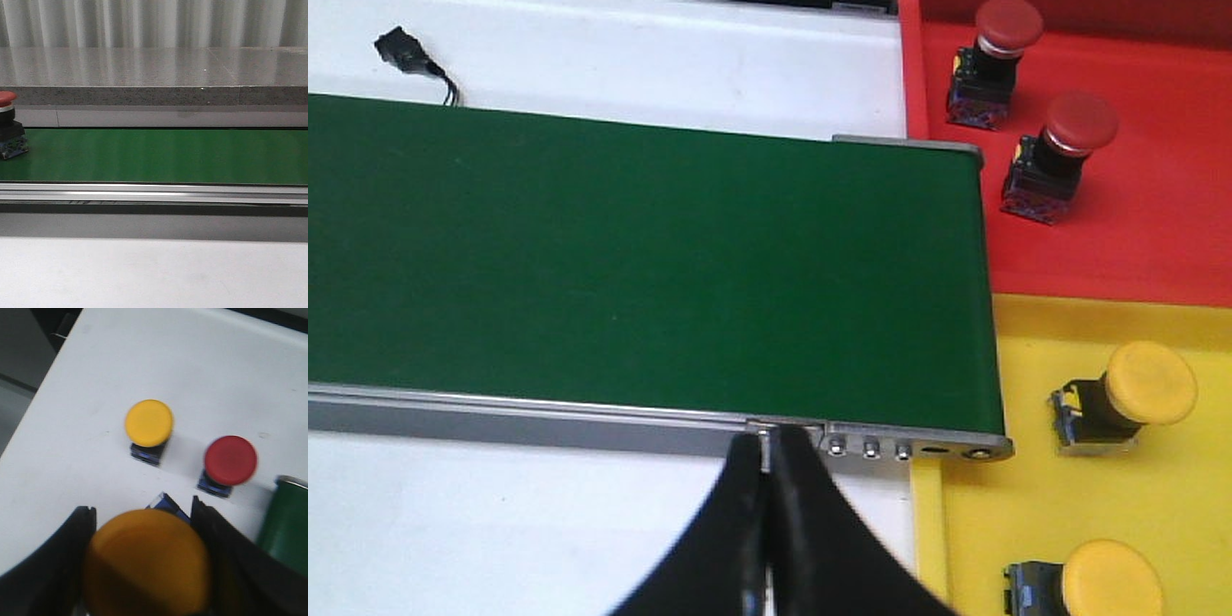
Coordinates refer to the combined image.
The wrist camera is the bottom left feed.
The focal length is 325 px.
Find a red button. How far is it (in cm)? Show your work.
Position in the image: (229, 461)
Endpoints: (204, 460), (257, 460)
Size in the image = 257 - 204 = 53 px
True size: about 3.7 cm
Depth = focal length * true size / size in the image = 325 * 3.7 / 53 = 22.7 cm
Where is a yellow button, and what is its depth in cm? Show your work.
Position in the image: (148, 571)
Endpoints: (85, 601), (202, 543)
Size in the image = sqrt((202 - 85)^2 + (601 - 543)^2) = 131 px
True size: about 3.9 cm
Depth = focal length * true size / size in the image = 325 * 3.9 / 131 = 9.7 cm
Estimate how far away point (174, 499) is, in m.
0.306
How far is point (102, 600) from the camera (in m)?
0.093
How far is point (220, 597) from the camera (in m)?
0.094
